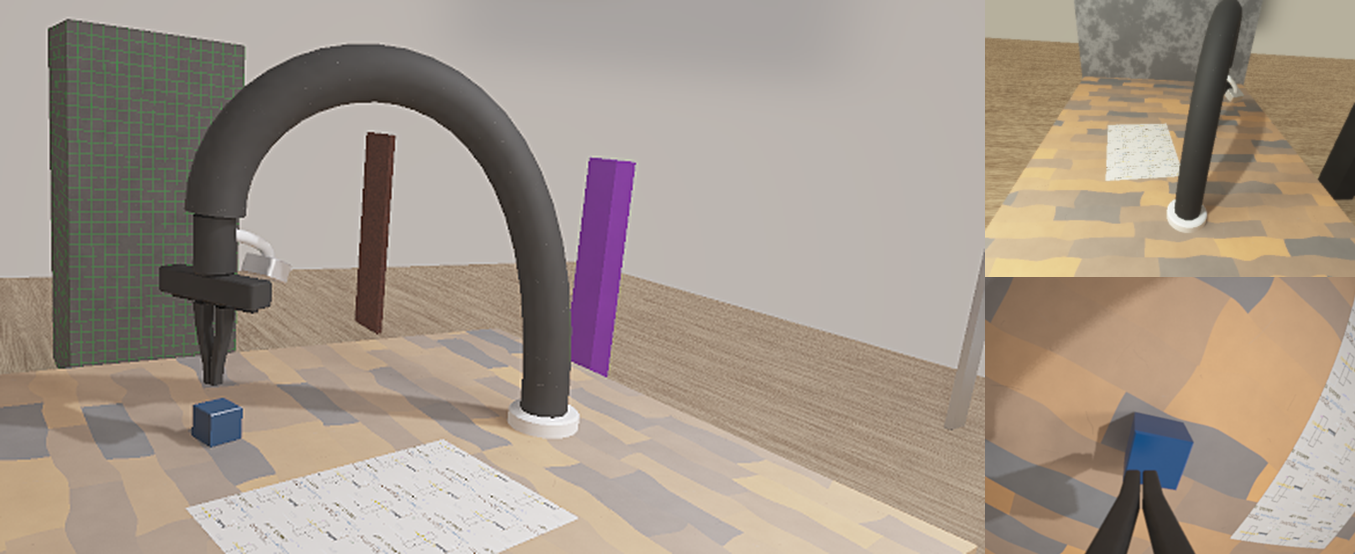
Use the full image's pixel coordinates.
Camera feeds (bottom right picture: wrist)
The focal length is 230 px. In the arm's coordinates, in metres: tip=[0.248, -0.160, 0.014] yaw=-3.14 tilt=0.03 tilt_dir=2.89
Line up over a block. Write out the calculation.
Block: pixel (1158, 448)
Spot straight below the gripper: (1140, 459)
Gap right in the image ≈ 0.011 m
Gap up in the image ≈ 0.008 m
Image right, in the arm's axes = (cos(yaw), sin(yaw)) = (cos(-3.14), sin(-3.14)) = (-1.000, -0.002)
Image up, in the arm's axes = (-sin(yaw), cos(yaw)) = (0.002, -1.000)
Move = gap right * image right + gap up * image up = 0.011 * (-1.000, -0.002) + 0.008 * (0.002, -1.000) = (-0.011, -0.008) m
Target = tip + move = (0.248, -0.160) + (-0.011, -0.008) = (0.237, -0.168) m
Length of the move = sqrt((-0.011)^2 + (-0.008)^2) = 0.014 m
Lined up before the move (within 0.02 m)? 0.014 < 0.02, so yes
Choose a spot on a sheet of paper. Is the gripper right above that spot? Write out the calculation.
Sheet of paper: pixel (1339, 439)
Spot straight below the gripper: (1140, 459)
Gap right in the image ≈ 0.211 m
Gap up in the image ≈ -0.007 m, after correcting for the viewing angle (in raw pixels, the point is above the landing spot)
Image right, in the arm's axes = (cos(yaw), sin(yaw)) = (cos(-3.14), sin(-3.14)) = (-1.000, -0.002)
Image up, in the arm's axes = (-sin(yaw), cos(yaw)) = (0.002, -1.000)
Move = gap right * image right + gap up * image up = 0.211 * (-1.000, -0.002) + (-0.007) * (0.002, -1.000) = (-0.211, 0.007) m
Target = tip + move = (0.248, -0.160) + (-0.211, 0.007) = (0.037, -0.153) m
Length of the move = sqrt((-0.211)^2 + 0.007^2) = 0.211 m
Lined up (within 0.02 m)? 0.211 >= 0.02, so no
